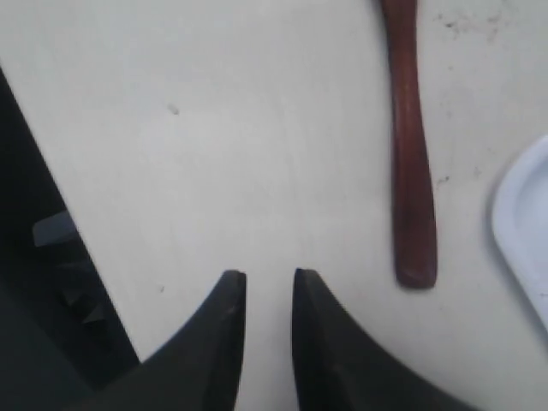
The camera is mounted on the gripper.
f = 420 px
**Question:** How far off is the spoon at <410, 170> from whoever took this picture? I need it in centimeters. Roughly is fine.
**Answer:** 14 centimeters.

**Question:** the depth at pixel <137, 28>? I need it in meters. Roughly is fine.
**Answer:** 0.15 meters.

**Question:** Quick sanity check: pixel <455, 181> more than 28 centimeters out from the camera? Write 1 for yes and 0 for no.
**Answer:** 0

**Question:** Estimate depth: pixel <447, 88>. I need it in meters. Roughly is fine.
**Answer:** 0.14 meters.

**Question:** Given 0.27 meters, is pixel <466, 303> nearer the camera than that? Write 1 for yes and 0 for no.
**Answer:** 1

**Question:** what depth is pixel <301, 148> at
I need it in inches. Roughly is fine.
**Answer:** 6 inches.

